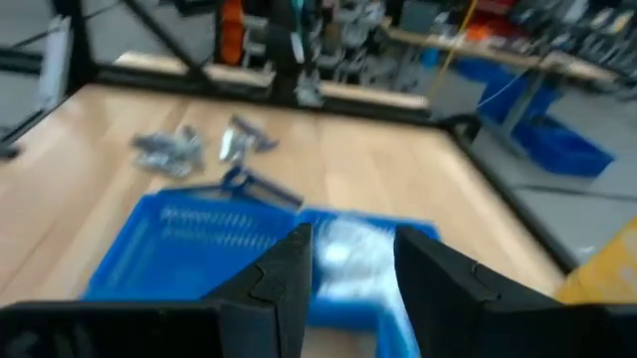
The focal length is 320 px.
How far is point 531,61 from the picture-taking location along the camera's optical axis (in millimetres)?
2201

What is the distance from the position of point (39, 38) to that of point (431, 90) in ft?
11.352

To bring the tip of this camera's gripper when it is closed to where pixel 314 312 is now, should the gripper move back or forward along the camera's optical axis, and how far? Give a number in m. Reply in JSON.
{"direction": "forward", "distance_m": 0.158}

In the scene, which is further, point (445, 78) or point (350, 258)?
point (445, 78)

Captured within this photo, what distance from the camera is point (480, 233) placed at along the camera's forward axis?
0.451m

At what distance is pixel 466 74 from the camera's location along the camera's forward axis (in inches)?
158.02

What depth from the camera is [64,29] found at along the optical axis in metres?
0.500

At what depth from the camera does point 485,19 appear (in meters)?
3.649

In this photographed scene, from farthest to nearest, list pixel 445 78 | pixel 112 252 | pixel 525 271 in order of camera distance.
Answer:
pixel 445 78 > pixel 525 271 > pixel 112 252

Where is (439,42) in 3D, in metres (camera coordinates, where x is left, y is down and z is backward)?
(-0.751, -0.867, -2.021)

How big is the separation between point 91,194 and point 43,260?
0.094m

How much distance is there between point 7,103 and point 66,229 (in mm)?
316

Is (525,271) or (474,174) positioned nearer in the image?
(525,271)

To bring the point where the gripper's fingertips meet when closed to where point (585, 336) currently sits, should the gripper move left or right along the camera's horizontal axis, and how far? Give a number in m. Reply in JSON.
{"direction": "right", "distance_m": 0.020}

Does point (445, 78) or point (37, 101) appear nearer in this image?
point (37, 101)

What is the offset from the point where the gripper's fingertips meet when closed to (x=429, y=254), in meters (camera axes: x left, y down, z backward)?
(-0.016, 0.000, 0.030)

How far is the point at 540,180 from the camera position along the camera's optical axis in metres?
2.437

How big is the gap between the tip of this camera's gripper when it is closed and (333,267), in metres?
0.178

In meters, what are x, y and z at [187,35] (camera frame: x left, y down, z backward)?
(1.132, -1.224, -2.711)

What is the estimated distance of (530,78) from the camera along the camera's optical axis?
2.608 metres

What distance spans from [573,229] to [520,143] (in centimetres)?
105.3

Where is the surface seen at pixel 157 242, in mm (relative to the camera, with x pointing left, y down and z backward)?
(168, 65, -329)

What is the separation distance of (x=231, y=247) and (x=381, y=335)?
0.181 m

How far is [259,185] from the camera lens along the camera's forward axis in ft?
1.432

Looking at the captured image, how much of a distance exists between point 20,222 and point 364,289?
0.343 metres

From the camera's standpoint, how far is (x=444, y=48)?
80.14 inches

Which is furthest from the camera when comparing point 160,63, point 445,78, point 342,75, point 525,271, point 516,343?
point 445,78
